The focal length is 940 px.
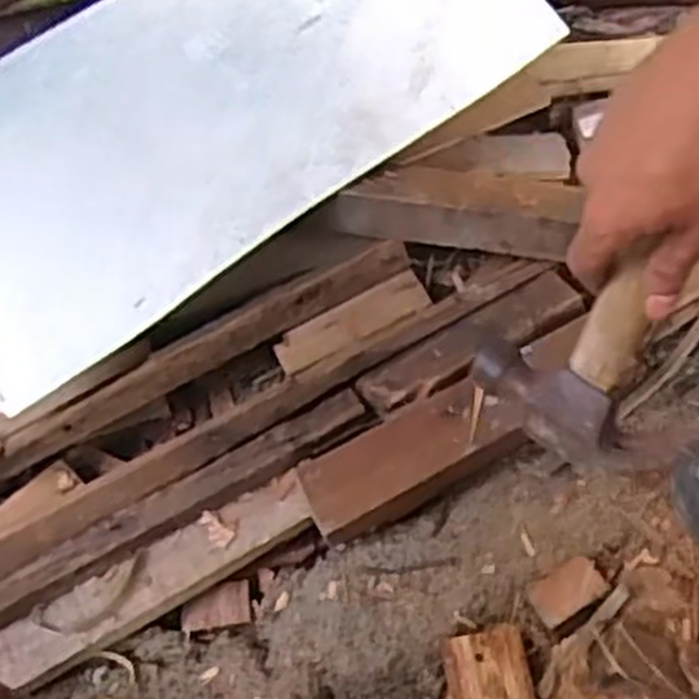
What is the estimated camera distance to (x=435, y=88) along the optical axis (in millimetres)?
844

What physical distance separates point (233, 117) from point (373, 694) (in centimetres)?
50.2

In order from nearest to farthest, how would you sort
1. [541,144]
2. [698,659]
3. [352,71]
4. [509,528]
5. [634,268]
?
[634,268], [698,659], [509,528], [352,71], [541,144]

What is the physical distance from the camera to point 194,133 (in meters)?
0.843

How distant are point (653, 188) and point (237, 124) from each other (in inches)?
20.88

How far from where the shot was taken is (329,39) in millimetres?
865

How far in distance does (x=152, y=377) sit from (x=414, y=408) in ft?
0.736

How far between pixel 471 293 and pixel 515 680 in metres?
0.329

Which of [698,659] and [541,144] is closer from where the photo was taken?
[698,659]

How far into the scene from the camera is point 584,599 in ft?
2.264

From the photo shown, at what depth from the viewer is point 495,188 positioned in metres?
0.825

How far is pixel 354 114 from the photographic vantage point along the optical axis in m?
0.836

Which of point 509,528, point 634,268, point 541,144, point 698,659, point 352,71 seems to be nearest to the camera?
point 634,268

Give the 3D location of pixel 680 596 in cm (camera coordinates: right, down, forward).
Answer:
(25.4, 18.9, 69.2)

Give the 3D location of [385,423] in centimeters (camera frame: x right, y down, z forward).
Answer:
(3.1, 6.3, 78.4)

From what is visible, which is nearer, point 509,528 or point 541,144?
point 509,528

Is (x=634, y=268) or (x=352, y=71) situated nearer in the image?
(x=634, y=268)

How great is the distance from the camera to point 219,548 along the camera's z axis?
765 millimetres

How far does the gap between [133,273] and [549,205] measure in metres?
0.354

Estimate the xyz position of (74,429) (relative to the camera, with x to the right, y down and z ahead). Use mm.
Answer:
(-226, 67, 808)

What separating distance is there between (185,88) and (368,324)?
26.0 centimetres

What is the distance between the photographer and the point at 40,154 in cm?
82.7

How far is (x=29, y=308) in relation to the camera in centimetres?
80.4
